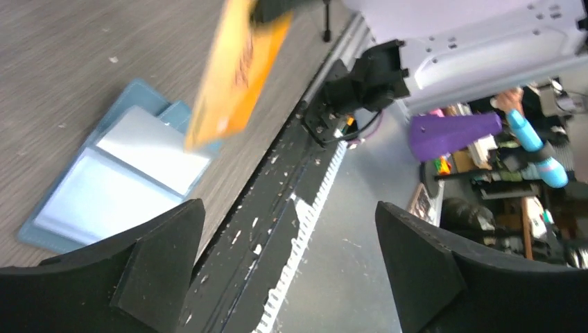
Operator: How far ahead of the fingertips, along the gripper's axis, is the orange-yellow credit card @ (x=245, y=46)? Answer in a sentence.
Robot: The forward distance from the fingertips along the gripper's axis to the orange-yellow credit card @ (x=245, y=46) is 5.5 cm.
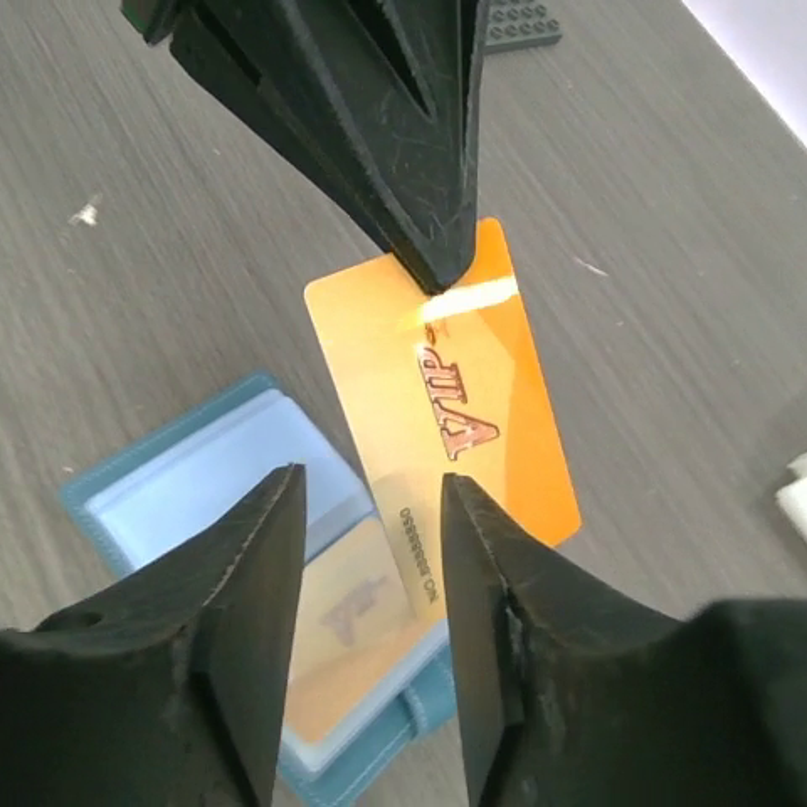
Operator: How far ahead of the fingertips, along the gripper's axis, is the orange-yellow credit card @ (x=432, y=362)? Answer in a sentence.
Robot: The forward distance from the fingertips along the gripper's axis to the orange-yellow credit card @ (x=432, y=362) is 3.1 cm.
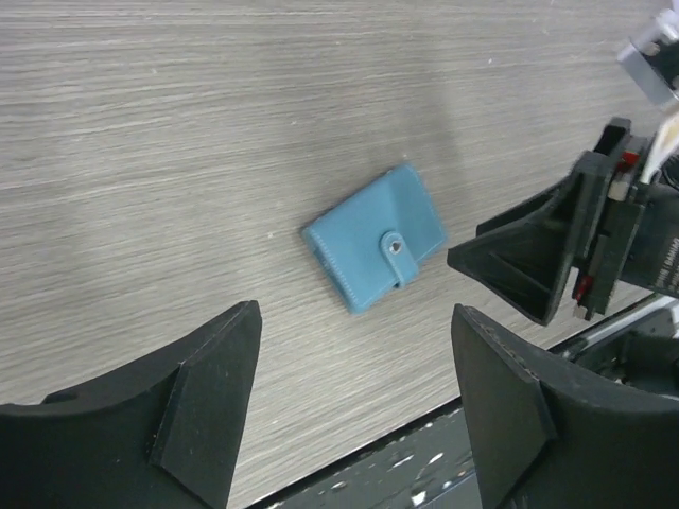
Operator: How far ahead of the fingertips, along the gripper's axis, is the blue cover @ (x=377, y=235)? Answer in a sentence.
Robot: The forward distance from the fingertips along the gripper's axis to the blue cover @ (x=377, y=235) is 15.1 cm.
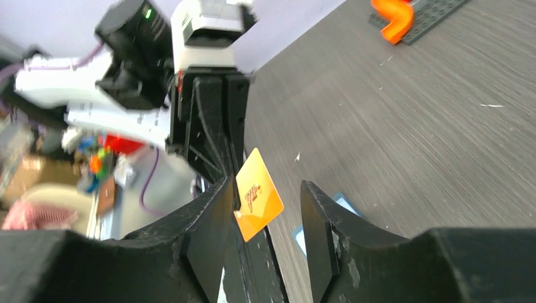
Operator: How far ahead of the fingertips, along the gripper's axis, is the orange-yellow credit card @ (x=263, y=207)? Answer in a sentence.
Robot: The forward distance from the fingertips along the gripper's axis to the orange-yellow credit card @ (x=263, y=207) is 2.1 cm.
